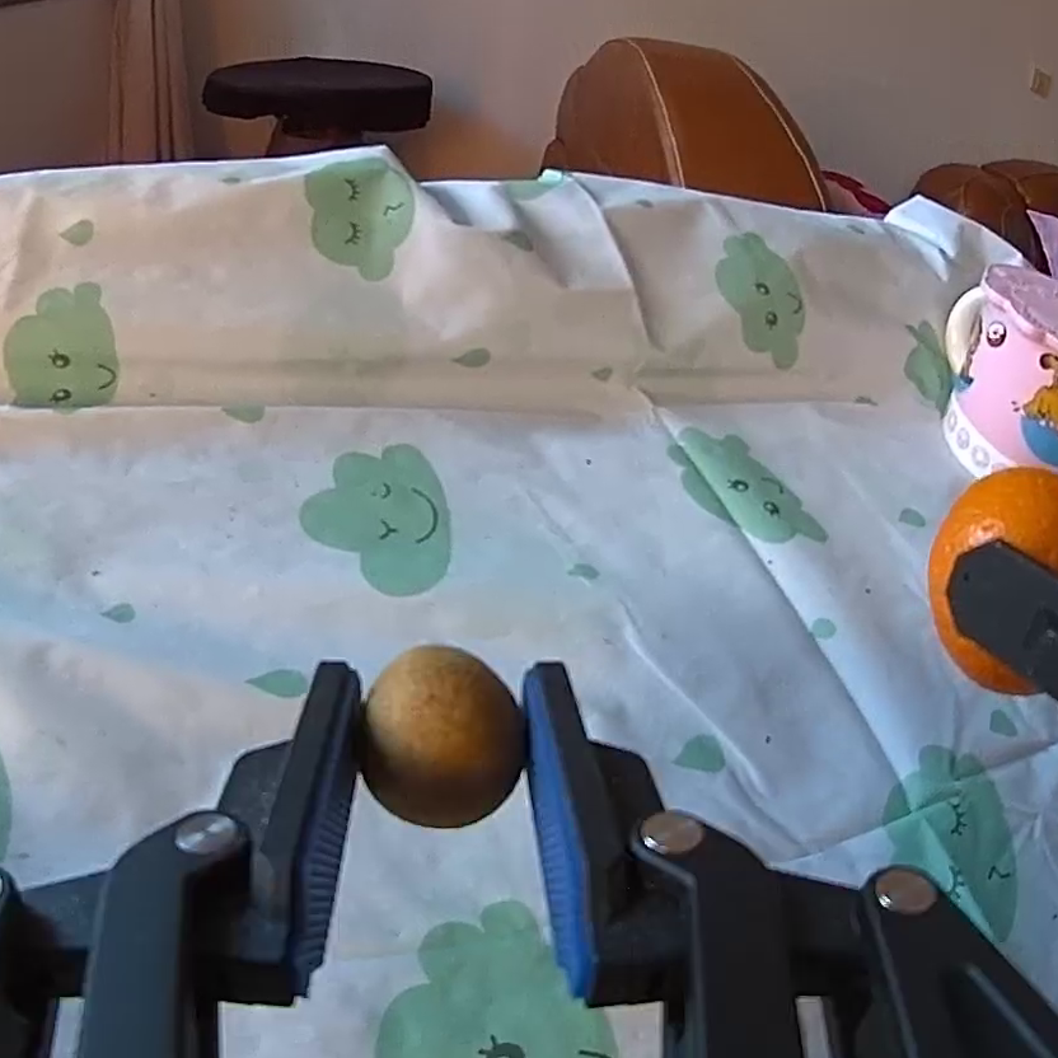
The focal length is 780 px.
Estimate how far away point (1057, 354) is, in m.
0.238
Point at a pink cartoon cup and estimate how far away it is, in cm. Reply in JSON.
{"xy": [1051, 374], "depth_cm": 24.4}
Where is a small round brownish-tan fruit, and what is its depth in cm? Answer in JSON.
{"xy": [444, 730], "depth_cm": 10.4}
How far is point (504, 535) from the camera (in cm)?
22.7
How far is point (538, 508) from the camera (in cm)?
23.9
